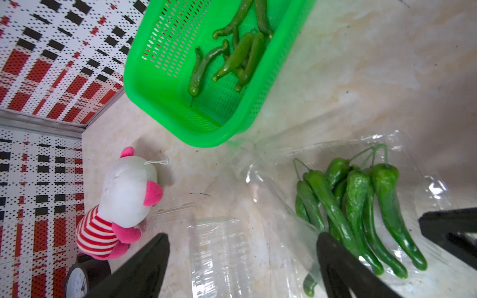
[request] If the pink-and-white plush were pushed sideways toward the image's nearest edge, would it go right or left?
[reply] Left
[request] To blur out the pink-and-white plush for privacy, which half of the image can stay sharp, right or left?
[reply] Right
